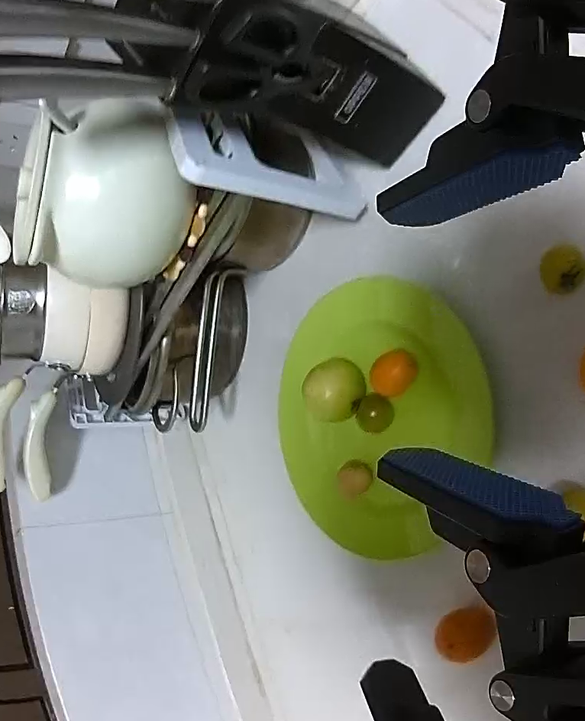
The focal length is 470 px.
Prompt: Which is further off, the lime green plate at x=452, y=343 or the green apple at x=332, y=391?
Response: the green apple

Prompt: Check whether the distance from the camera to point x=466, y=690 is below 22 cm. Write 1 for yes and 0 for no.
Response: 0

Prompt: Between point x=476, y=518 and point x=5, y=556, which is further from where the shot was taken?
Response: point x=5, y=556

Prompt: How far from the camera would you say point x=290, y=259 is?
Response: 46.7 cm

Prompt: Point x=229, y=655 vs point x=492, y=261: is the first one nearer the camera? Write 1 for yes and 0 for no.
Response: 0

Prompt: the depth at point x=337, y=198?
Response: 34.5 cm

